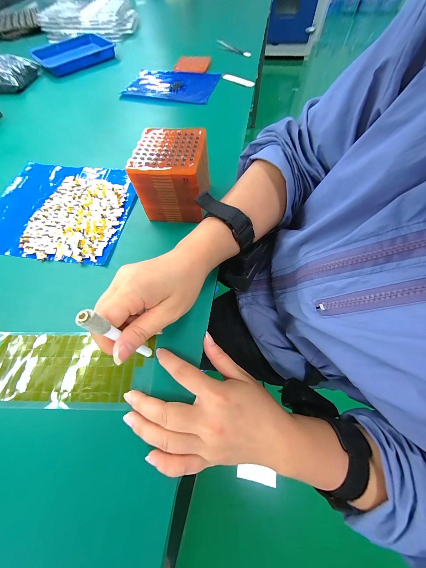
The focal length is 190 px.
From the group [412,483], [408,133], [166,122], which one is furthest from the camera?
[166,122]

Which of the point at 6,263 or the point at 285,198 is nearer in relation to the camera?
the point at 285,198

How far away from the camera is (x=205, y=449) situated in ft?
0.527

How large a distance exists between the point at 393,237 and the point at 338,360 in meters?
0.123

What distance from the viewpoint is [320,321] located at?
0.635ft

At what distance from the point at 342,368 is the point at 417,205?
151 millimetres

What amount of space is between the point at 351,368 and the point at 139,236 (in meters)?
0.298

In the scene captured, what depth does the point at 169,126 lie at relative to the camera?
1.536 ft

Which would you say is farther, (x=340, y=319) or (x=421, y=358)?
(x=340, y=319)

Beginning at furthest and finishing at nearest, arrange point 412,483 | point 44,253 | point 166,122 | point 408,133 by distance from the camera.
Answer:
point 166,122
point 44,253
point 412,483
point 408,133

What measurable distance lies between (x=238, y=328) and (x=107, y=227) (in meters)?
0.278

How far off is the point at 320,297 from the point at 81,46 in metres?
0.978

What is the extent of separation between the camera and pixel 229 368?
197 millimetres

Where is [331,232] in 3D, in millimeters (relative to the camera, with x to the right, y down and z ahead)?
(116, -51, 190)

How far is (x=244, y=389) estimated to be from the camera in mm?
180

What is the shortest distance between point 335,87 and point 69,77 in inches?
28.19

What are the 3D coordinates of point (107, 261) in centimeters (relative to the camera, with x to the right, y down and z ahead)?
(-14.3, -3.0, 26.1)

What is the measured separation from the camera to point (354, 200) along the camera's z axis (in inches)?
6.24

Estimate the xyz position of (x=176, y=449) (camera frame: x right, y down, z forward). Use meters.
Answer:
(-0.030, 0.136, 0.158)

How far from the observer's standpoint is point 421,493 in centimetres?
15.9

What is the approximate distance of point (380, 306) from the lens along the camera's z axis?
15.8 cm

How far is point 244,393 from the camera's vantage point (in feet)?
0.581
